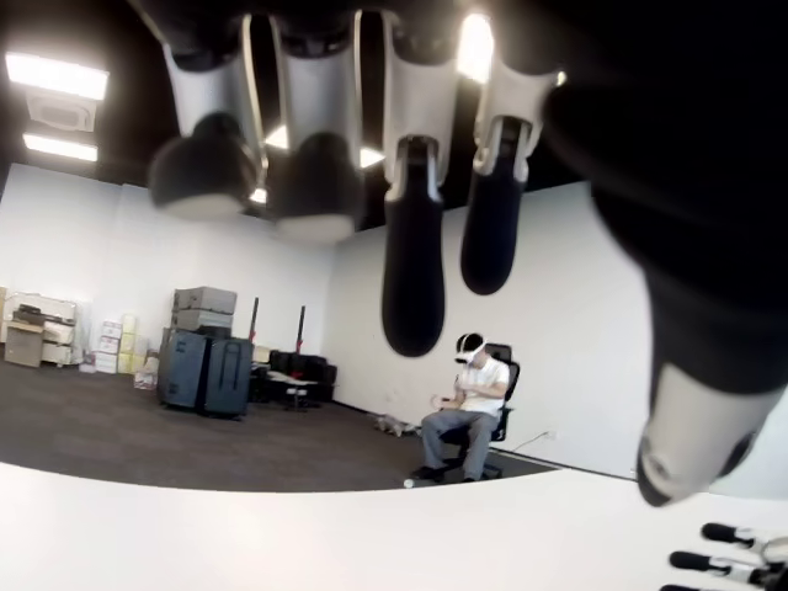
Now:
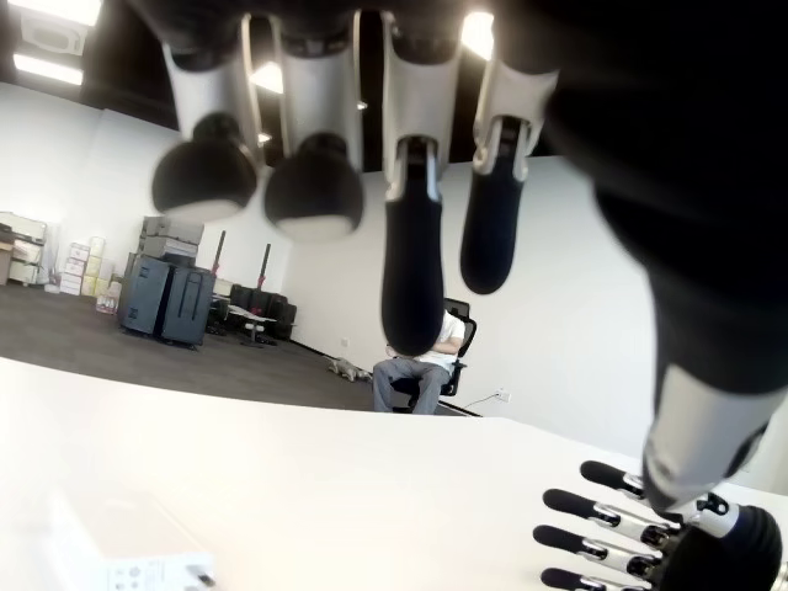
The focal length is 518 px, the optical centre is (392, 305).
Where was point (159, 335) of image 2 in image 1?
[202, 408]
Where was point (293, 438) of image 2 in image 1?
[376, 529]
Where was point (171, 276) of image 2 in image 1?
[209, 348]
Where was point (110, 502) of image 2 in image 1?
out of view
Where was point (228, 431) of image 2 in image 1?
[311, 531]
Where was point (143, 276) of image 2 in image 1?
[180, 350]
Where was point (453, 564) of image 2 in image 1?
out of view
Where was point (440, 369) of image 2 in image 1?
[488, 417]
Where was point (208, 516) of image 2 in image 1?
out of view
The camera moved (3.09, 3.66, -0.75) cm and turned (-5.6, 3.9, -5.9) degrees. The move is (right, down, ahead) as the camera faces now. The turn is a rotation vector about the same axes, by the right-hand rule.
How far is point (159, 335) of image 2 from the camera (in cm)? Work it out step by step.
Same point in image 1: (202, 408)
Lens distortion: too large to triangulate
Depth by eye ≈ 439.1 cm
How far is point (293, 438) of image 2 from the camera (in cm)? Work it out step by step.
Same point in image 1: (376, 529)
Lens distortion: too large to triangulate
Depth by eye ≈ 50.1 cm
